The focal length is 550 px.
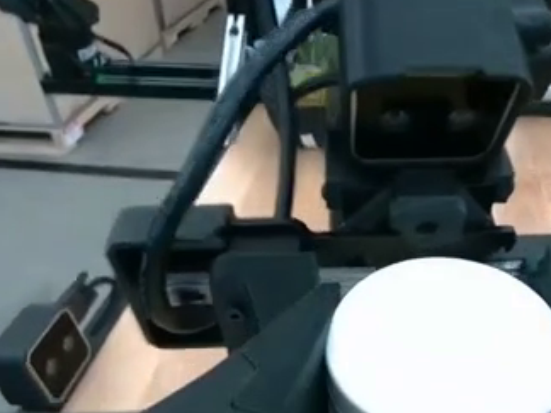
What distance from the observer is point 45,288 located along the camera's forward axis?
1.704 m

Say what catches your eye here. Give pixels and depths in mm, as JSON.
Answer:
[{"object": "white cap", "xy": [340, 408], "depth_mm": 76}]

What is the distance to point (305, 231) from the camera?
168 mm

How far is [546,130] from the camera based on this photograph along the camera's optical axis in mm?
580

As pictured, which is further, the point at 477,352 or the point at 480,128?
the point at 480,128

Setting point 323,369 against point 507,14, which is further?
point 507,14

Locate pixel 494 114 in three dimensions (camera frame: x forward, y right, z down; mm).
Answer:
(143, 60, -25)

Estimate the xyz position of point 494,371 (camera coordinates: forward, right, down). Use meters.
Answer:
(0.072, 0.030, 0.023)

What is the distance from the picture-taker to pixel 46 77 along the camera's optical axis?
0.752m

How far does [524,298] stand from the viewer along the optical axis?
0.082 m

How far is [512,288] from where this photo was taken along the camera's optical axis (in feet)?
0.274

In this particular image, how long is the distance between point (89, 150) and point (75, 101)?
214 mm

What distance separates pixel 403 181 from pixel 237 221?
2.05 inches

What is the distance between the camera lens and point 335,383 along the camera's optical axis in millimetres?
75

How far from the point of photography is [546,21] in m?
0.134

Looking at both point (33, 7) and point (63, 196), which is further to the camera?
point (63, 196)

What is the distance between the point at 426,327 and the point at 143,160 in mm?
2261
